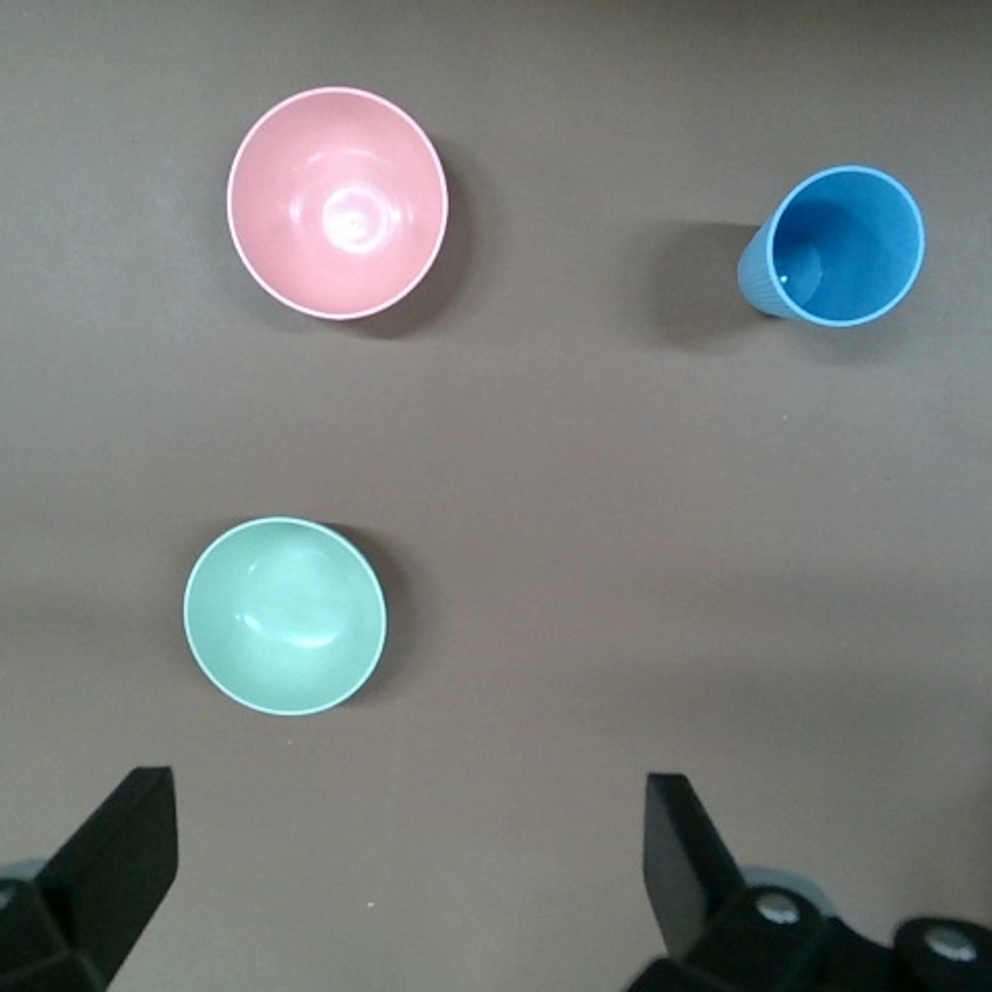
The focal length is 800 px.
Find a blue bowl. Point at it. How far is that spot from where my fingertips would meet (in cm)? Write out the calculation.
Where the fingertips would meet: at (417, 790), depth ≈ 16.4 cm
Blue bowl: at (284, 598), depth ≈ 57.8 cm
Forward = object depth - fingertip depth = 57.8 - 16.4 = 41.4 cm
Right of the fingertips ≈ -12.4 cm
Down from the fingertips ≈ 1.2 cm
Total distance = √(forward² + right² + down²) = √(41.4² + (-12.4)² + 1.2²) = 43.2 cm
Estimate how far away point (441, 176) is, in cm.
48.1
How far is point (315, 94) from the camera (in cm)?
47.9
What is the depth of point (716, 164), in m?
0.522
